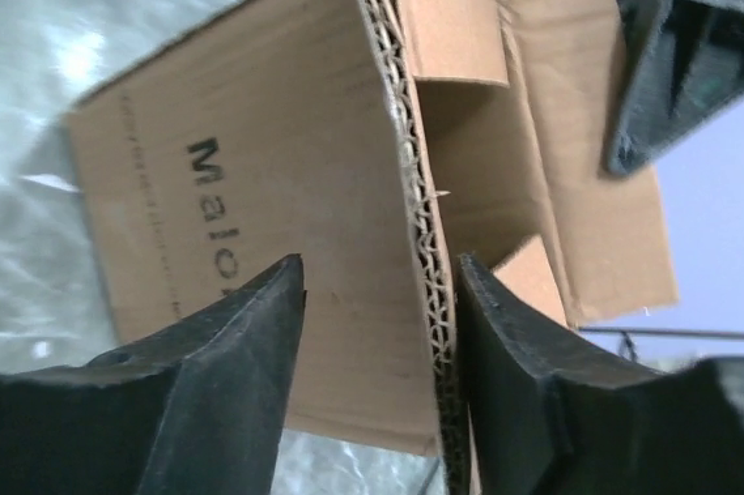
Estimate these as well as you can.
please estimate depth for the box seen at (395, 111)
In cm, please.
approximately 11.6 cm
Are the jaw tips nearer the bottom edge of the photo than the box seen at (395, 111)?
yes
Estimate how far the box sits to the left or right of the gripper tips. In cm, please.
0.5 cm right
